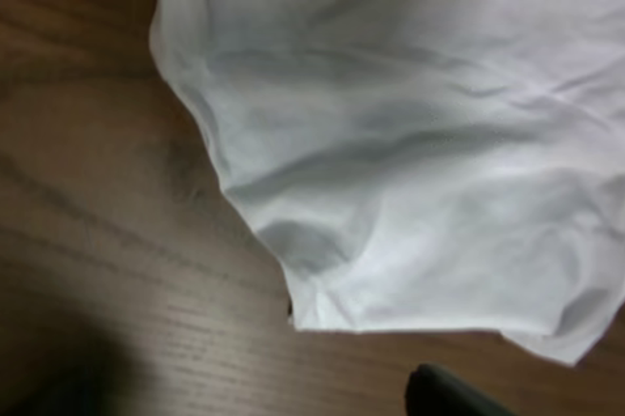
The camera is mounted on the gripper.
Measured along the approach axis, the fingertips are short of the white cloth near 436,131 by 11 centimeters.
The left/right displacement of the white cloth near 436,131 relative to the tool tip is 8 centimeters to the right.
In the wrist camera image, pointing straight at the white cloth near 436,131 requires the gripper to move up.
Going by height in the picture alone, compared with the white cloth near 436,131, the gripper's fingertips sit lower.
